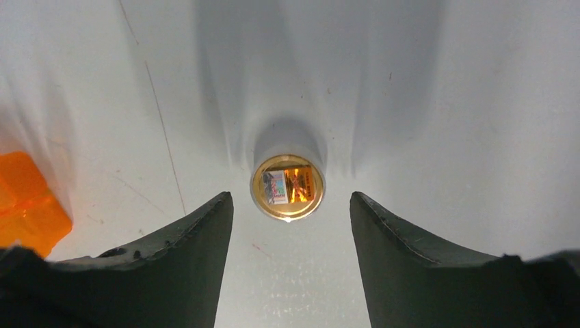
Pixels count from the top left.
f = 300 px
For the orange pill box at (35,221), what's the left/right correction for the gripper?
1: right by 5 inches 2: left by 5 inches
2
